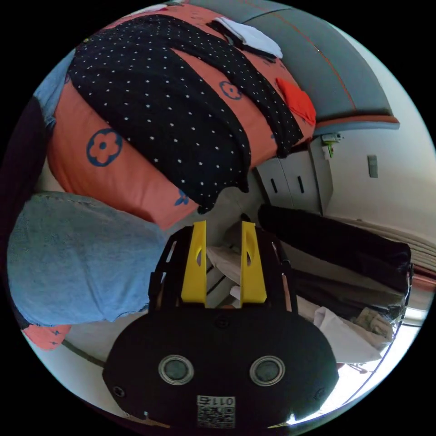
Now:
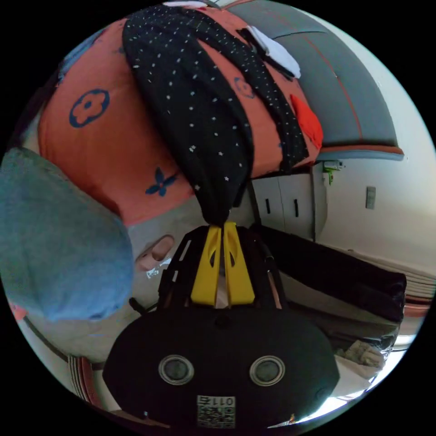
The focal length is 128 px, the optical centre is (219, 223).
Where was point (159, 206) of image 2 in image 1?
[184, 210]
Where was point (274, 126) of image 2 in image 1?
[265, 121]
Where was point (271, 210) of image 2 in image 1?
[278, 189]
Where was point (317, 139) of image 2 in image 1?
[310, 116]
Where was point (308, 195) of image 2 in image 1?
[309, 171]
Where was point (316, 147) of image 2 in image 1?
[310, 124]
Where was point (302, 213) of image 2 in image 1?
[307, 189]
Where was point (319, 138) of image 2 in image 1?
[313, 114]
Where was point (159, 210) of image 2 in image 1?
[184, 213]
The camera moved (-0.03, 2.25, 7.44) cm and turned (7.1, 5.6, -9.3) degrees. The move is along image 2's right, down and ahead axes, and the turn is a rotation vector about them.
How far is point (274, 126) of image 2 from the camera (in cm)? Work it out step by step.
Same point in image 1: (265, 121)
Lens distortion: too large to triangulate
Depth by eye ≈ 29.2 cm
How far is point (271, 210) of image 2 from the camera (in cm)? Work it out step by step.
Same point in image 1: (278, 189)
Lens distortion: too large to triangulate
Depth by eye ≈ 100.4 cm
